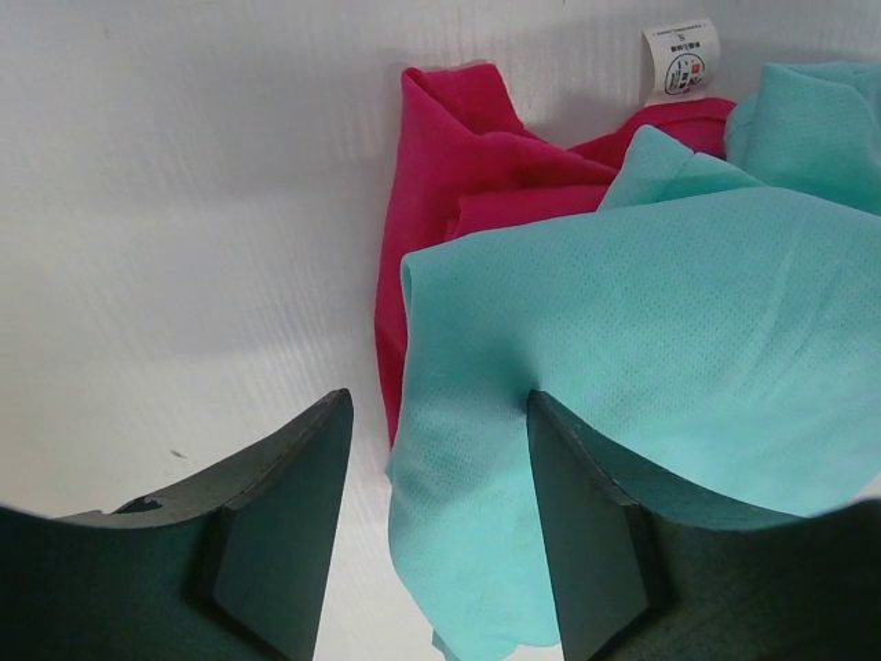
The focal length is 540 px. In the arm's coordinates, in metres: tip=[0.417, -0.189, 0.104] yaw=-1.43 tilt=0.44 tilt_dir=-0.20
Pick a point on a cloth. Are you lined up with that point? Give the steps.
Cloth: pixel (702, 320)
Spot straight below the gripper: (438, 401)
Gap right in the picture ≈ 0.069 m
Gap up in the picture ≈ 0.024 m
Picture right, in the arm's axes = (cos(yaw), sin(yaw)) = (cos(-1.43), sin(-1.43)) = (0.140, -0.990)
Picture up, in the arm's axes = (-sin(yaw), cos(yaw)) = (0.990, 0.140)
Move = gap right · picture right + gap up · picture up = 0.069 · (0.140, -0.990) + 0.024 · (0.990, 0.140) = (0.033, -0.065) m
Target = tip + move = (0.417, -0.189) + (0.033, -0.065) = (0.450, -0.254) m
Distance to move = √(0.033² + (-0.065)²) = 0.073 m
Lined up (within 0.02 m)? 0.073 ≥ 0.02, so no
